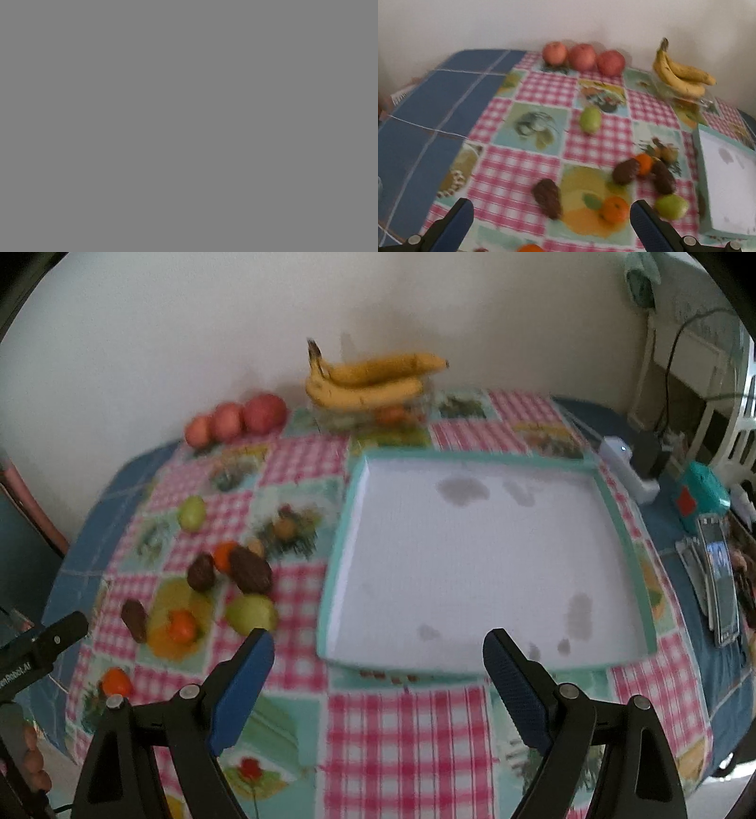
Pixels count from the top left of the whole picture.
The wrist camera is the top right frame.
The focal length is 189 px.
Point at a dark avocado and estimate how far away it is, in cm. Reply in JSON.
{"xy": [548, 198], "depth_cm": 22.3}
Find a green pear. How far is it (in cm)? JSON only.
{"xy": [671, 206], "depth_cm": 20.8}
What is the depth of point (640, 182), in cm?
26.5
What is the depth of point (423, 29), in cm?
52.0
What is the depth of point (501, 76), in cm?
44.2
